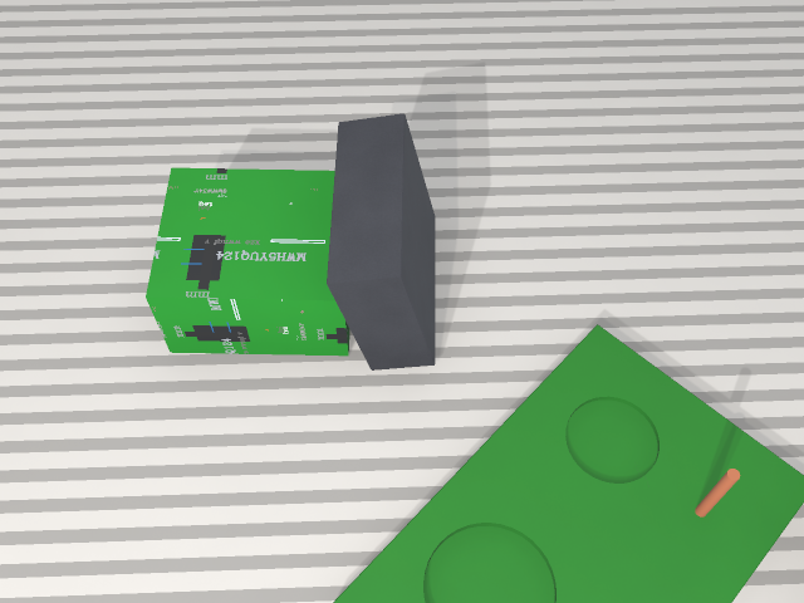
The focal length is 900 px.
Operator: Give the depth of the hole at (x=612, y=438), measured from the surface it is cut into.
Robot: 3 mm.
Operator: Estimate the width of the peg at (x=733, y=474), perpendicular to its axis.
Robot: 5 mm.
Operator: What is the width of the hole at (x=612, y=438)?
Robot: 42 mm.
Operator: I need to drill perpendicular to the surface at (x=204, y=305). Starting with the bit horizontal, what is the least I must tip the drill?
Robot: 0 degrees.
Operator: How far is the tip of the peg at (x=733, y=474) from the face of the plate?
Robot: 44 mm.
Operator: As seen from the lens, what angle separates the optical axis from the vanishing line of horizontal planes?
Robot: 58 degrees.
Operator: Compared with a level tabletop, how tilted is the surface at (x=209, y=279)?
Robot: 0 degrees.
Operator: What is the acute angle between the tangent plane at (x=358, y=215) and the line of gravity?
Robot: 78 degrees.
